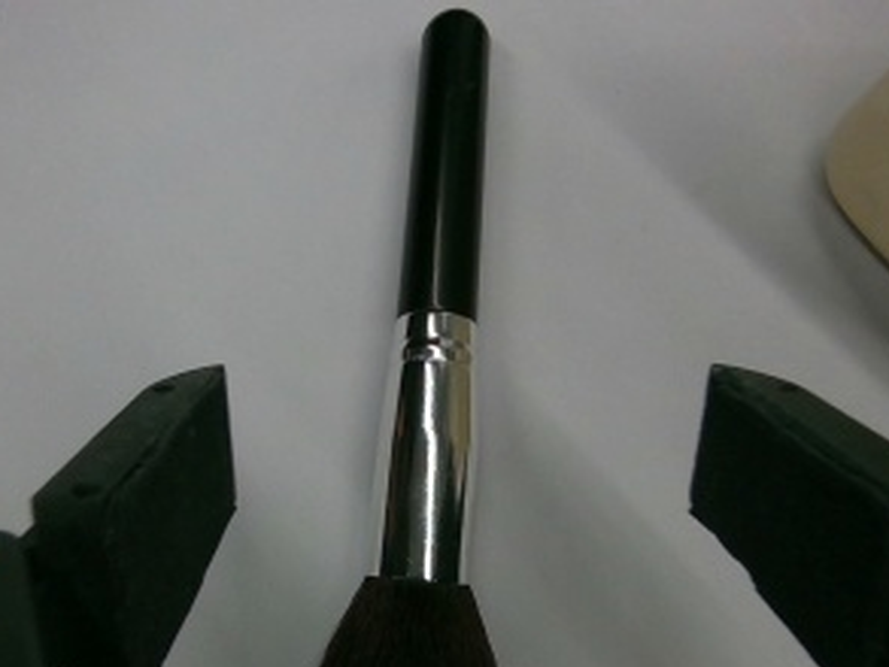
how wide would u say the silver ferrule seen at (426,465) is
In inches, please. approximately 0.7 in
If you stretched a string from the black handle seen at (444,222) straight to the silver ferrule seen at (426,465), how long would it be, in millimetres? approximately 51 mm
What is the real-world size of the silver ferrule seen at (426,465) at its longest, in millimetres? approximately 50 mm
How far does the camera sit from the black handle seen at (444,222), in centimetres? approximately 13.8 cm
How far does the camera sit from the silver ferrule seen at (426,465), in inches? approximately 4.8 in
